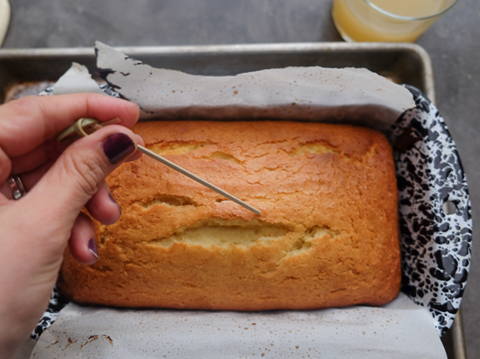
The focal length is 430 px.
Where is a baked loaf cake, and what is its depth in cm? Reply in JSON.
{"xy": [237, 243], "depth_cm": 26.8}
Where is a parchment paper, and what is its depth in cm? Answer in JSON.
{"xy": [258, 94], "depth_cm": 28.0}
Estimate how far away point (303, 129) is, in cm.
28.3
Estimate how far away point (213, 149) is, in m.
0.276
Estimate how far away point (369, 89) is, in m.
0.276
